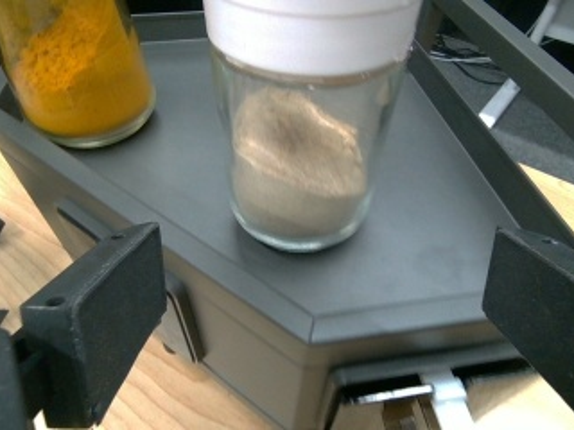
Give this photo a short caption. Spice jars on a grey rack
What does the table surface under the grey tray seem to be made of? Light-coloured wood
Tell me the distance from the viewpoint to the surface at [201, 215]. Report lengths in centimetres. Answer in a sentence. The camera is 19.5 cm from the surface at [201, 215].
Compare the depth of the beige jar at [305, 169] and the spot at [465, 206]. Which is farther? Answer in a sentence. The spot at [465, 206] is more distant.
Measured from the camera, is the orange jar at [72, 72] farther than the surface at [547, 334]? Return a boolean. True
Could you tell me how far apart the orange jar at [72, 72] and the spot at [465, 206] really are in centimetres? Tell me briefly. Estimated: 21.5 cm.
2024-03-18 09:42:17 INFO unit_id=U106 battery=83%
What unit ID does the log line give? U106
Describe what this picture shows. Two glass jars of powder, one bright orange-yellow and one beige with a white lid, stand on a dark grey tray-like surface over a light wood table, with black gripper fingers at the left and right edges.
